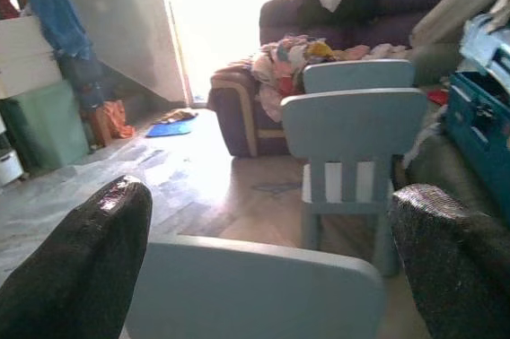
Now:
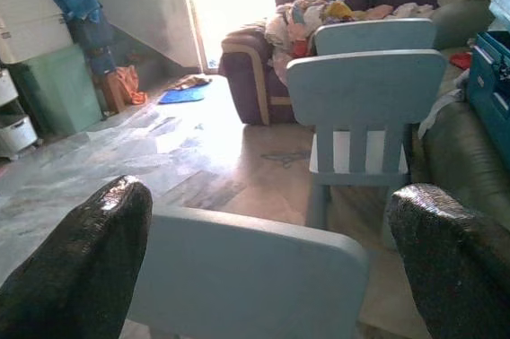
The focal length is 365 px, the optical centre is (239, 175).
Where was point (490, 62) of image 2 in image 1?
[468, 100]
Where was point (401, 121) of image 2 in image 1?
[389, 152]
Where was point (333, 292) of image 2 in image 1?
[352, 312]
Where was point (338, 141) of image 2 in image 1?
[329, 172]
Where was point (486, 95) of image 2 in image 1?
[464, 129]
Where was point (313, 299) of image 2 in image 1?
[333, 320]
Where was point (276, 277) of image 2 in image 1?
[297, 300]
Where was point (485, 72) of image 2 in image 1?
[463, 108]
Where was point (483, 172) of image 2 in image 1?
[468, 199]
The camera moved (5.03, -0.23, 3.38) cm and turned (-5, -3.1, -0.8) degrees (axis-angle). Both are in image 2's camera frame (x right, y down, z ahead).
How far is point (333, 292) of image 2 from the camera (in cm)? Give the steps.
In image 1: (352, 312)
Lens distortion: small
With the camera's turn undone = (352, 312) rotated by (5, 3.1, 0.8) degrees = (369, 280)
Shift in x = 369 - 333 = 36 px
Pixels from centre = 369 - 239 = 130 px
Depth = (focal length × move right - pixels from centre × move ahead) / shift = (365 × 5.03 - 130 × 3.38) / 36 = (1835.95 - 439.4) / 36 = 1396.55 / 36 = 38.8 cm
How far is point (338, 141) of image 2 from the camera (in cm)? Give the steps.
In image 1: (329, 172)
Lens distortion: small
With the camera's turn undone = (329, 172) rotated by (5, 3.1, 0.8) degrees = (351, 141)
Shift in x = 351 - 338 = 13 px
Pixels from centre = 351 - 239 = 112 px
Depth = (focal length × move right - pixels from centre × move ahead) / shift = (365 × 5.03 - 112 × 3.38) / 13 = (1835.95 - 378.56) / 13 = 1457.39 / 13 = 112.1 cm
